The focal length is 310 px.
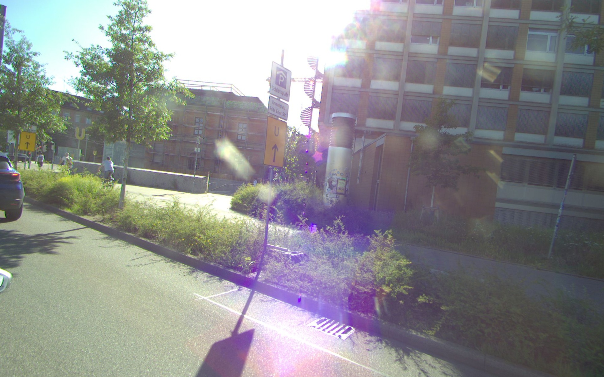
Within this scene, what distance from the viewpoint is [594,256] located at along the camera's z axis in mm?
8555

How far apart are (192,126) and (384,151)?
106ft

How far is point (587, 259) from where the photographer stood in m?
8.65

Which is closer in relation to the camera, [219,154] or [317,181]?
[317,181]

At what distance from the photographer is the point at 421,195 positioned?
17.9m

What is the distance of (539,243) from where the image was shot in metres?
9.71

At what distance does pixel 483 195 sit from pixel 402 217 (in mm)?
6207

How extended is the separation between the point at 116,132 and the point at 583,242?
1421cm

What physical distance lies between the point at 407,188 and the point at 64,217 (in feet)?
51.4

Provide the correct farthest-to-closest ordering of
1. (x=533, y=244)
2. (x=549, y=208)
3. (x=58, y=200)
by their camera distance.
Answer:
1. (x=549, y=208)
2. (x=58, y=200)
3. (x=533, y=244)

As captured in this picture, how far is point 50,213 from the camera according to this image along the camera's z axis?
914 cm

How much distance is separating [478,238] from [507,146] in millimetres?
9635

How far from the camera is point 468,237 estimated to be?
10748 millimetres

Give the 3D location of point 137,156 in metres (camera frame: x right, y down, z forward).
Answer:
(-20.17, -4.76, 37.76)

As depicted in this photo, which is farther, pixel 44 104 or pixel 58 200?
pixel 44 104

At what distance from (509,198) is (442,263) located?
12665mm

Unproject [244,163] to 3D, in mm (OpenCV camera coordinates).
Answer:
(-8089, -4423, 42564)

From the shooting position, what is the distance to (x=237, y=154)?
4913cm

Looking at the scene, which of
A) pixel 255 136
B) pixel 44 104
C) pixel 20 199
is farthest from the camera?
pixel 255 136

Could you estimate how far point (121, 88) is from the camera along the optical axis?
8162mm

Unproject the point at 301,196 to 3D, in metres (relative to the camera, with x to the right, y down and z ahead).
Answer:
(-0.09, -0.01, 12.44)

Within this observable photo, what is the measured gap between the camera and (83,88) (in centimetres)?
874

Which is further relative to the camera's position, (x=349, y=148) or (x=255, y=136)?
(x=255, y=136)
